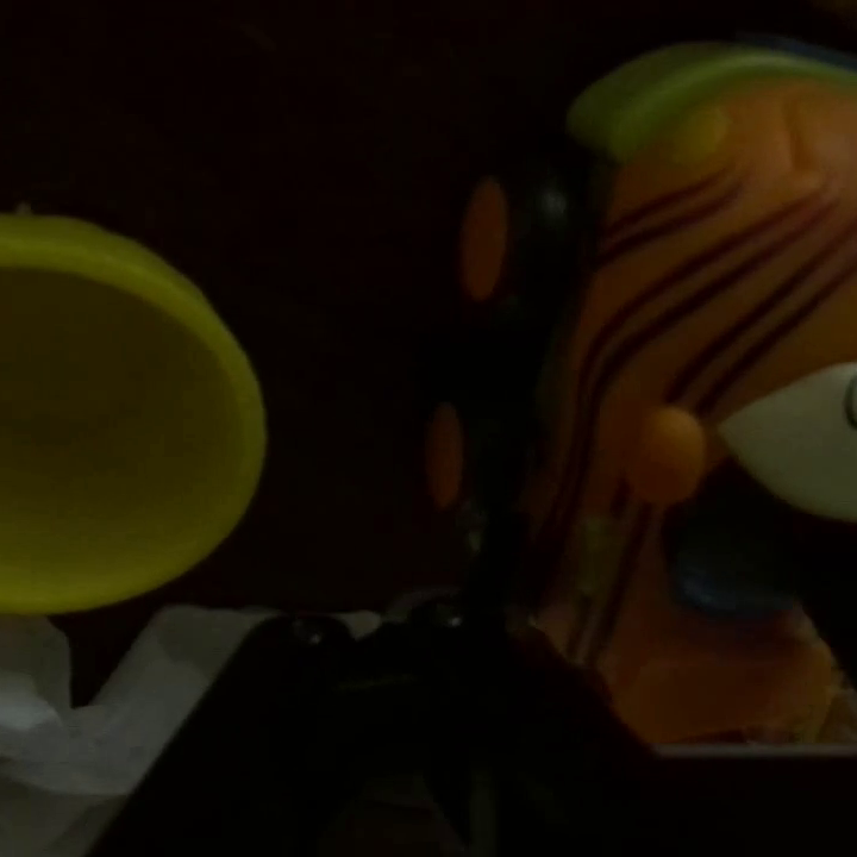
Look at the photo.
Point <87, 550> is 28 millimeters above the table.
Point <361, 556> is 0 millimeters above the table.
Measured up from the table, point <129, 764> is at 21 millimeters.
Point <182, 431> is 22 millimeters above the table.
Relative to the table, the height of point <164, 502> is 26 millimeters.
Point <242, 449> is 33 millimeters above the table.
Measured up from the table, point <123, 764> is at 21 millimeters.
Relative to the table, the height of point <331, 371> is 0 millimeters.
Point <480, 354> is 17 millimeters above the table.
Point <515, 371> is 25 millimeters above the table.
